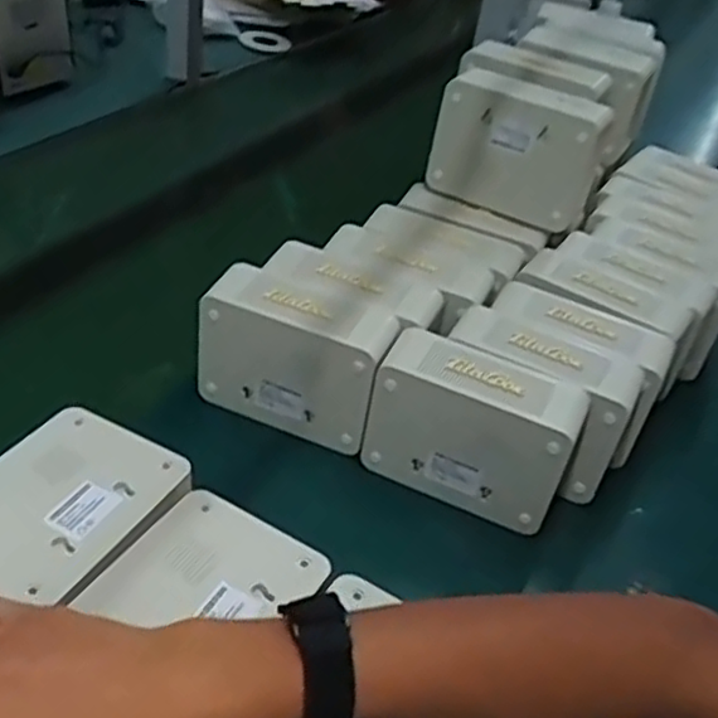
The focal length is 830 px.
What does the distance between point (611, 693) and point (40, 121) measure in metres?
0.95

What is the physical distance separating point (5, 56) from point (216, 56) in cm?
41.4

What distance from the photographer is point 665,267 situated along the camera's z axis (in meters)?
0.71

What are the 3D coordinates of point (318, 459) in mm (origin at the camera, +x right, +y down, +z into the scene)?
(-33, 81, 669)

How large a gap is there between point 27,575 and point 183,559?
0.08 m

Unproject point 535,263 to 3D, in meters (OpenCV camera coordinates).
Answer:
(0.148, -0.079, 0.696)

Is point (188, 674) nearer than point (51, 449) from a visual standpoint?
Yes

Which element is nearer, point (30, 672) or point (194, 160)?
point (30, 672)

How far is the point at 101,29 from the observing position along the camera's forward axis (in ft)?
4.09

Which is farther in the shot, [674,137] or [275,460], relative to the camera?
[674,137]

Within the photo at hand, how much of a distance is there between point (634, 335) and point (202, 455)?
36.1 cm

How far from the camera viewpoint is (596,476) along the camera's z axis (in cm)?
59.8

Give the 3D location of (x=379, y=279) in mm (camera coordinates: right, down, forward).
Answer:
(16, -60, 627)

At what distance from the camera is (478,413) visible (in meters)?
0.54

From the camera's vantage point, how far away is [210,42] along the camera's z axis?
4.390ft

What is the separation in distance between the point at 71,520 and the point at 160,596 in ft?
0.24

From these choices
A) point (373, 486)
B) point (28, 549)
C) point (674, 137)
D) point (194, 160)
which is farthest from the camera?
point (674, 137)

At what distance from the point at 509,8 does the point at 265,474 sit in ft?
1.93

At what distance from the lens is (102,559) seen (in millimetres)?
457

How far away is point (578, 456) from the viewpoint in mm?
592

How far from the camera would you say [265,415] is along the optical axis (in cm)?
63.0

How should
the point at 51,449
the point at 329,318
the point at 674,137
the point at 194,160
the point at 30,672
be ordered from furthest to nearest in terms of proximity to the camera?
the point at 674,137
the point at 194,160
the point at 329,318
the point at 51,449
the point at 30,672

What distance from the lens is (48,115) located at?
3.423ft
